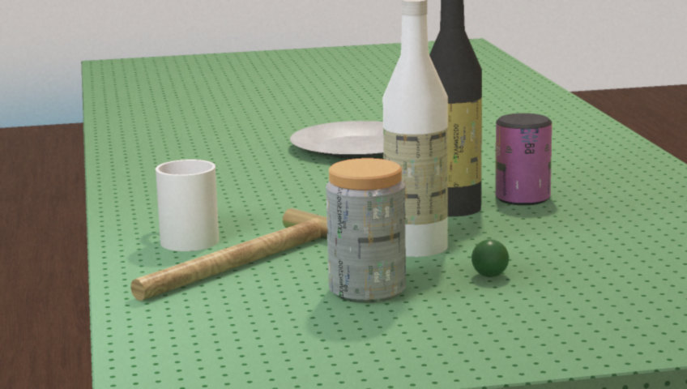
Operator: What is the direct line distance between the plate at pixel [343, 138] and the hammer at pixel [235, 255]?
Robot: 2.0 feet
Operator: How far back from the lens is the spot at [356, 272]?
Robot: 5.0 feet
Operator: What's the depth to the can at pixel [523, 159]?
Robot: 6.0 feet
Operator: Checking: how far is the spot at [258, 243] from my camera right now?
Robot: 5.5 feet
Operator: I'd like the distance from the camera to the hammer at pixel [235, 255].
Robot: 5.4 feet
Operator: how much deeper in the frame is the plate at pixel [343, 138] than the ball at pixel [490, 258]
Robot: 2.1 feet
